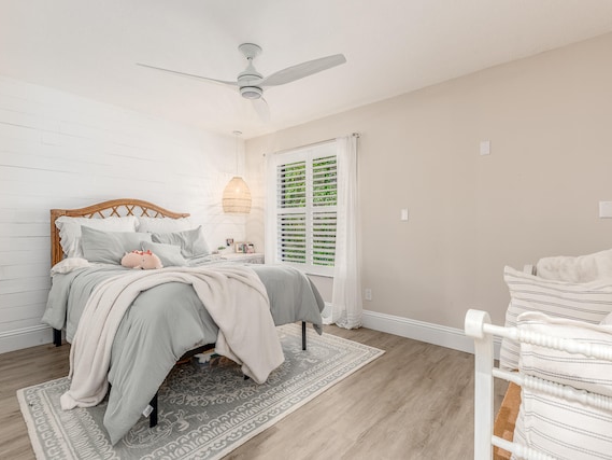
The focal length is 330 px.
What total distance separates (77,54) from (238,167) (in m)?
2.62

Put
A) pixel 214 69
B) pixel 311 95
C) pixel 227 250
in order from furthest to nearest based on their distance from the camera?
pixel 227 250, pixel 311 95, pixel 214 69

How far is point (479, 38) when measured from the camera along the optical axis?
2.47 metres

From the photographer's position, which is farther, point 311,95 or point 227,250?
point 227,250

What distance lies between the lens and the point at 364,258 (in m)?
3.81

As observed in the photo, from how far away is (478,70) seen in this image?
298cm

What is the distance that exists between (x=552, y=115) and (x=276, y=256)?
3334 mm

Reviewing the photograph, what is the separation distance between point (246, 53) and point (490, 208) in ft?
7.92

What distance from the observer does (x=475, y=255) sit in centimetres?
301

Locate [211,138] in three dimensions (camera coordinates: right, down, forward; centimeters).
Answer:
(-137, -132, 475)

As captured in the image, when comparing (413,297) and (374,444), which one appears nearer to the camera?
(374,444)

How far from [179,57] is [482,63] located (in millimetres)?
2551

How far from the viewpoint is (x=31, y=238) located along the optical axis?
3.16 metres

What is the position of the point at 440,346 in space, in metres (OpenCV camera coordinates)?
(1.28, 1.11, 3.17)

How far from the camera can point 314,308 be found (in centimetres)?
289

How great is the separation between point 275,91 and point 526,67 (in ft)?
7.24

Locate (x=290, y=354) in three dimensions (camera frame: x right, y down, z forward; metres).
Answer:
(-0.13, 1.10, 2.91)

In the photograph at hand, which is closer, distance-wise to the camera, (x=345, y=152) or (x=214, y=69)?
(x=214, y=69)

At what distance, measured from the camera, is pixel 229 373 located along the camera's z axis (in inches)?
99.9

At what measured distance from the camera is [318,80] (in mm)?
3142

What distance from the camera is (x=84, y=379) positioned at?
203 centimetres

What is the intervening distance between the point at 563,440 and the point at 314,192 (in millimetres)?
3756

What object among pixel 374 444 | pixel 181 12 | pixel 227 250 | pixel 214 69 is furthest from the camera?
pixel 227 250
